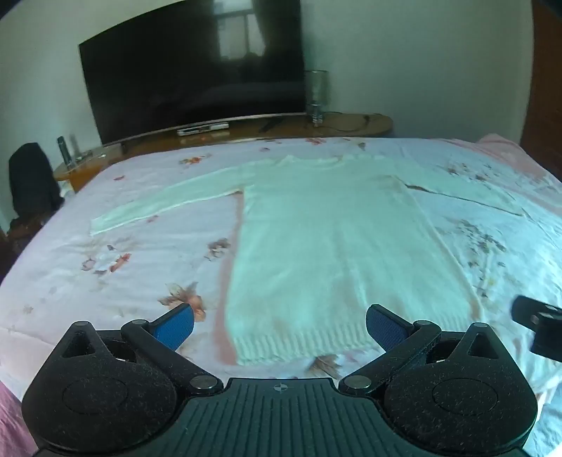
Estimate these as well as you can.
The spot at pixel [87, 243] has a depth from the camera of 464 millimetres.
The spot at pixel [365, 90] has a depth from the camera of 1301 millimetres.
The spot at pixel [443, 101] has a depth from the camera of 1280 millimetres.
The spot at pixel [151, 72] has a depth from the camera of 1007 millimetres.
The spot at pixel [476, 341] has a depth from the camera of 78 millimetres.
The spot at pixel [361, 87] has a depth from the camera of 1292 millimetres.
